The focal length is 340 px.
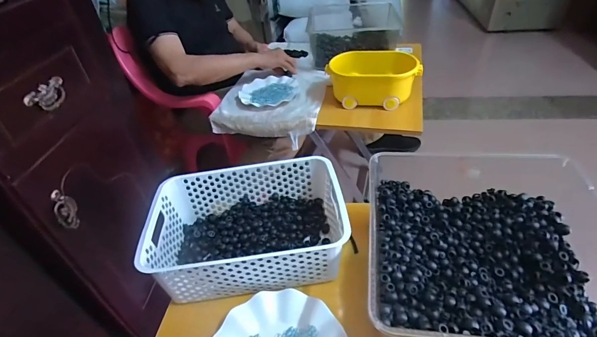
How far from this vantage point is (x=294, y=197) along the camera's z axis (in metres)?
0.665

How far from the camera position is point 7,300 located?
0.597 meters

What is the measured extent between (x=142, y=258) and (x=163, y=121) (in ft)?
3.976

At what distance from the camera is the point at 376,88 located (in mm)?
903

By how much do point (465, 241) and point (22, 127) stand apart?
0.731 metres

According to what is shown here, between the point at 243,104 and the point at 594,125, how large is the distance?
1.391 meters

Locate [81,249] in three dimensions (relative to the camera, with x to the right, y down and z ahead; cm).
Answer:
(-46.8, 17.4, 73.7)

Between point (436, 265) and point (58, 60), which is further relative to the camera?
point (58, 60)

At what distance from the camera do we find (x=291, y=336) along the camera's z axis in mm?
483

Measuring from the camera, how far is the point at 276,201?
0.659 metres

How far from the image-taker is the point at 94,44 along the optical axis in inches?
28.36

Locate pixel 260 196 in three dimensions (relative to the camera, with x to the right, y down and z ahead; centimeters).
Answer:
(-7.4, 5.4, 66.0)

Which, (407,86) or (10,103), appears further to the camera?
(407,86)

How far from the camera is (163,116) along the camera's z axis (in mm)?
1580

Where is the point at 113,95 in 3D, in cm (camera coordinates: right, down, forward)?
(-41.9, -16.4, 77.2)

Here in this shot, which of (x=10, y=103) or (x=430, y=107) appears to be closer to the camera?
(x=10, y=103)

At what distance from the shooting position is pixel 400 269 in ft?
1.559

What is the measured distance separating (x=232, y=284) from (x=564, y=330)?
1.374 ft

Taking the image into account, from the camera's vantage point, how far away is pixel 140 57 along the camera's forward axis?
3.897 feet

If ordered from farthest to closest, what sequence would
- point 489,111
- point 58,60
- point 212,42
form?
point 489,111 → point 212,42 → point 58,60

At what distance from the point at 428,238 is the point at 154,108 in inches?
54.02

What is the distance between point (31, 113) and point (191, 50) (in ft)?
2.041

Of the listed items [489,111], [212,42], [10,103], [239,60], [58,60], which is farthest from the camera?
[489,111]
